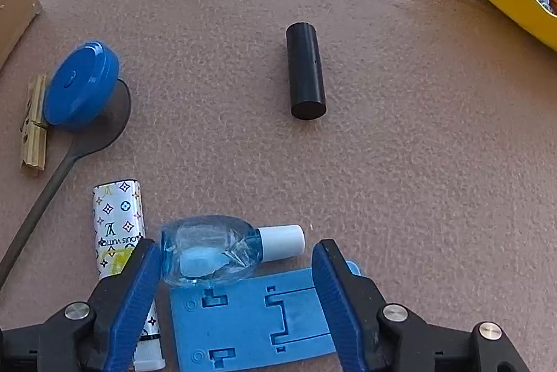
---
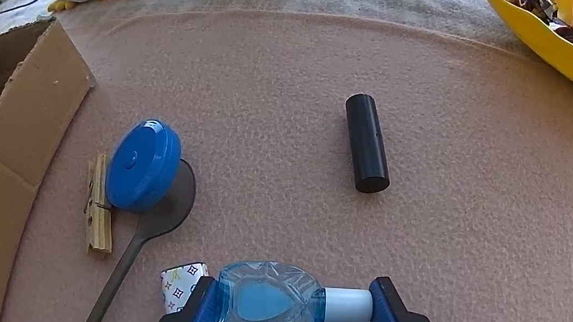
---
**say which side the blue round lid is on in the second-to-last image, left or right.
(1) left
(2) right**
1

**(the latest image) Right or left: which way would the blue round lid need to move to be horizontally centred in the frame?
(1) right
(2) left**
1

